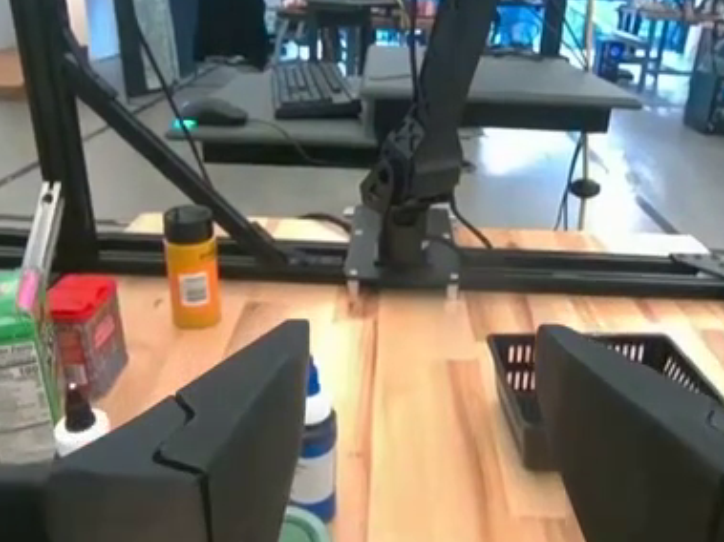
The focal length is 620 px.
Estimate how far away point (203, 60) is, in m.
4.724
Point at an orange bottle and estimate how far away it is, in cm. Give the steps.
Pixel: (193, 273)
Endpoints: (187, 207), (196, 327)
Size in pixels = sqrt((196 - 187)^2 + (327 - 207)^2) = 120 px
Physical size ≈ 11.5 cm
Distance from the camera = focal length * physical size / size in pixels = 620 * 11.5 / 120 = 59.4 cm
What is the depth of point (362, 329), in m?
0.607
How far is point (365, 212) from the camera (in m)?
0.808
